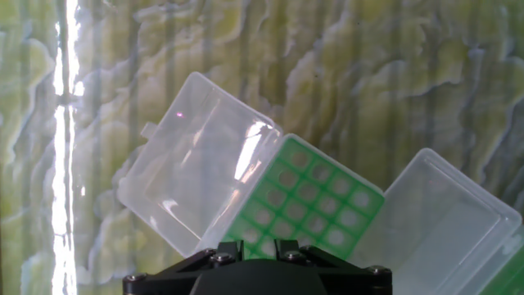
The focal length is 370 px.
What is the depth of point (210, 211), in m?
0.402
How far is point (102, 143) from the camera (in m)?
0.405
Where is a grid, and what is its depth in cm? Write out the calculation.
Pixel: (312, 205)
Opposite edges: (256, 187), (352, 249)
Size in the image = sqrt((352 - 256)^2 + (249 - 187)^2) = 114 px
Actual size ≈ 8.3 cm
Distance from the camera = focal length * actual size / size in the image = 370 * 8.3 / 114 = 26.9 cm
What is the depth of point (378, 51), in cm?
39.1
